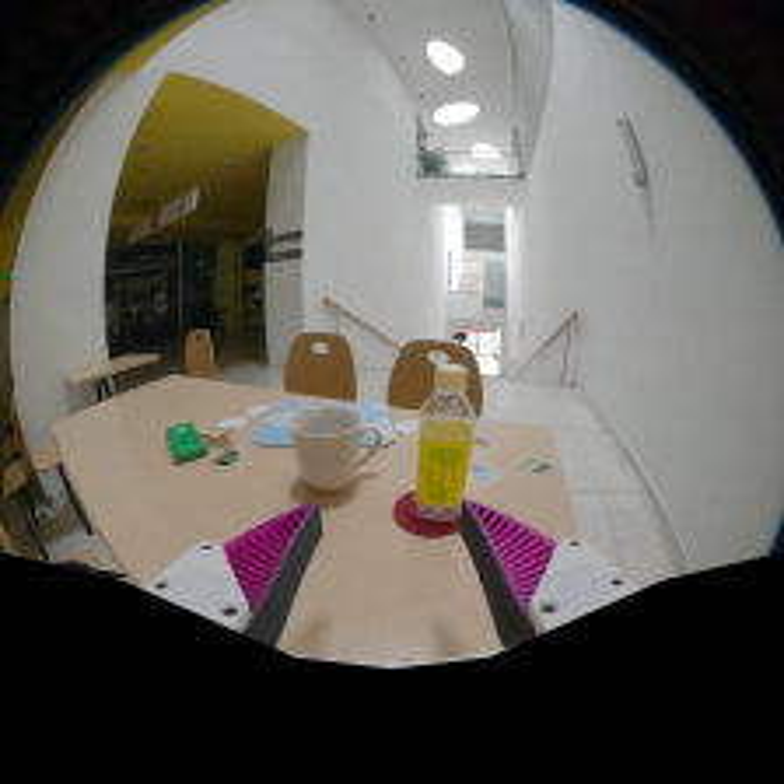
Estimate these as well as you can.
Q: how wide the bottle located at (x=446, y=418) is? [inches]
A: About 1.9 in, judging by the image.
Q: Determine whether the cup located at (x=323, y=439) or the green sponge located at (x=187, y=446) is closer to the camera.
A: Looks like the cup.
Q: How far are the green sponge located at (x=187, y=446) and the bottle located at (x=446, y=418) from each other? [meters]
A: My estimate is 0.435 m.
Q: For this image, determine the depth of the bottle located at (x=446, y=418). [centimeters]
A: Depth: 28.9 cm.
